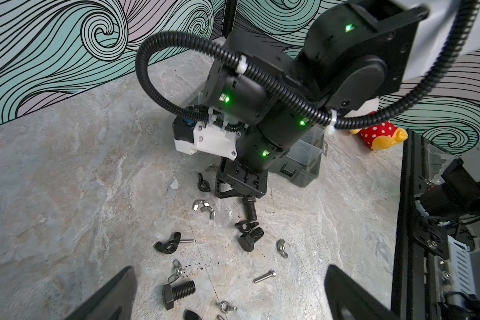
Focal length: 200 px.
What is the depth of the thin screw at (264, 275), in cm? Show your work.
Physical size ~ 3.7 cm
Endpoints: (253, 280), (275, 272)
Size in the image = sqrt((275 - 253)**2 + (280 - 272)**2) = 23 px
Depth = focal length * physical size / size in the image = 200 * 3.7 / 23 = 32.2 cm
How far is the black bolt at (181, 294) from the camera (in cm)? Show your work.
Physical size ~ 4.0 cm
Endpoints: (162, 297), (194, 293)
Size in the image = sqrt((194 - 162)**2 + (297 - 293)**2) = 32 px
Depth = focal length * physical size / size in the image = 200 * 4.0 / 32 = 25.0 cm
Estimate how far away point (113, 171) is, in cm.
35.0
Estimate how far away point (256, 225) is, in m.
0.330
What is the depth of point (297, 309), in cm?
28.4
